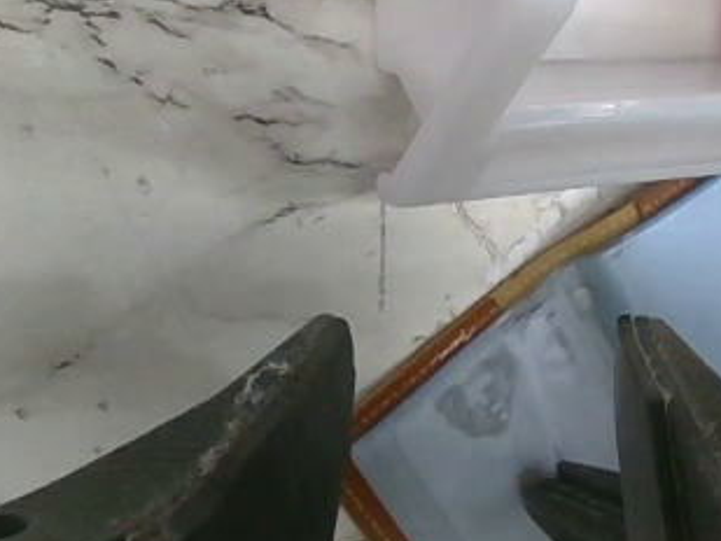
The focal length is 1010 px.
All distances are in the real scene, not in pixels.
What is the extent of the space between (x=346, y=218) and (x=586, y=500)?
0.087 metres

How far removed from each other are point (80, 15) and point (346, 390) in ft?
0.313

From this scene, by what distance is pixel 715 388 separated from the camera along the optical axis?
10.6 centimetres

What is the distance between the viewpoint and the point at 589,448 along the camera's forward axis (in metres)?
0.263

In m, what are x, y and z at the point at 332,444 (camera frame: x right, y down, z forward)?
(-0.003, 0.023, 0.139)

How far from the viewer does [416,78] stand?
19.5 cm

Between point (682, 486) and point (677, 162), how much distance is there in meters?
0.144

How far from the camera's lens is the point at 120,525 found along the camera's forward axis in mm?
79

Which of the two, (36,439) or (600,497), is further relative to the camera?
(600,497)

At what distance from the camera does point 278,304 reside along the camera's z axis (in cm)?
22.8

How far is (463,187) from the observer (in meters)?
0.197

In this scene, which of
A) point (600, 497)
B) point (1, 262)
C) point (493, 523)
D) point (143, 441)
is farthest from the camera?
point (493, 523)

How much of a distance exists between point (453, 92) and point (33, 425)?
10.9cm

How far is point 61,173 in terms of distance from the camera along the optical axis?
8.03 inches

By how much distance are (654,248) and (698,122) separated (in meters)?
0.058

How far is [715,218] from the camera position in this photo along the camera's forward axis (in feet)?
0.880

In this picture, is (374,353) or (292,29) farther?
(374,353)

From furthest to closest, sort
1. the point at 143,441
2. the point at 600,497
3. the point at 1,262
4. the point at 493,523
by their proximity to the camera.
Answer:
the point at 493,523 > the point at 600,497 > the point at 1,262 > the point at 143,441

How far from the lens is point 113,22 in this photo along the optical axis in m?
0.201

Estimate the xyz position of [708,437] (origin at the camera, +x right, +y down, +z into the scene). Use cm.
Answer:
(3.3, 1.6, 9.3)

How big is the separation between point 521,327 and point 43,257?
110mm

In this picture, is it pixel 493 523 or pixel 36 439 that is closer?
pixel 36 439

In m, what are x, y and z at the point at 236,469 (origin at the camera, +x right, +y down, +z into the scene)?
(-0.010, 0.017, 0.093)
